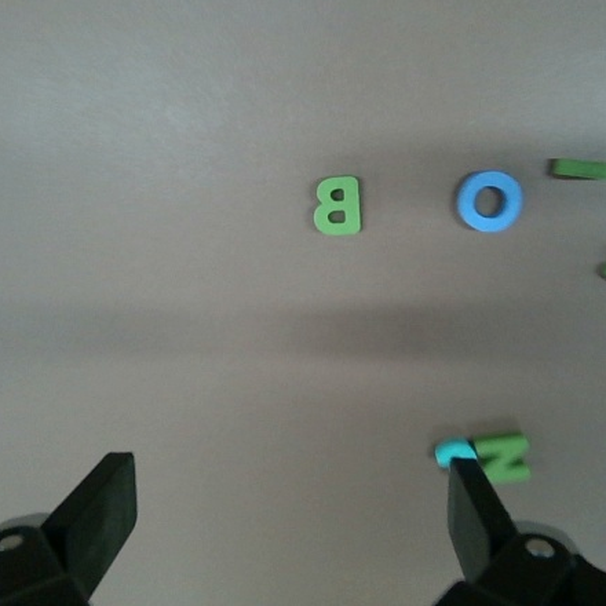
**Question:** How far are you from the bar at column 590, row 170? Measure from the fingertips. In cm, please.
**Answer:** 21.8 cm

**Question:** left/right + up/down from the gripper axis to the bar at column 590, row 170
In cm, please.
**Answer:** right 14.6 cm, up 11.0 cm

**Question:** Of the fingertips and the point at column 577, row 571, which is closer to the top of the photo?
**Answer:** the fingertips

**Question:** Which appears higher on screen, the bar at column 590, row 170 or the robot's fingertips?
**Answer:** the bar at column 590, row 170

